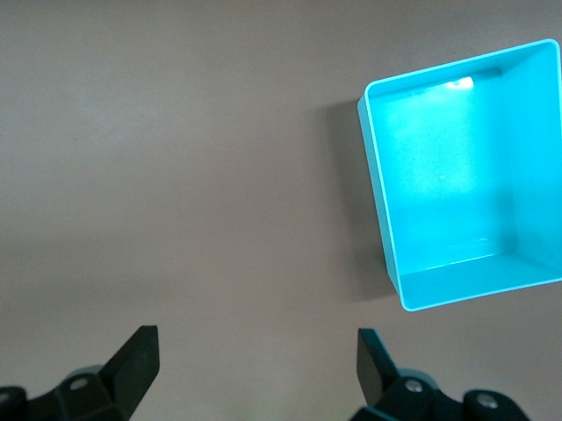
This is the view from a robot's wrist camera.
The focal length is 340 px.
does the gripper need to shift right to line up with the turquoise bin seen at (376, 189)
yep

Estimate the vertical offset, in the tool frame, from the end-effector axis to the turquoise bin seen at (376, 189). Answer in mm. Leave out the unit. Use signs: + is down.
-54

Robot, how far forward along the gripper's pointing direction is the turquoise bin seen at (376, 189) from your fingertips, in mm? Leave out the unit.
351

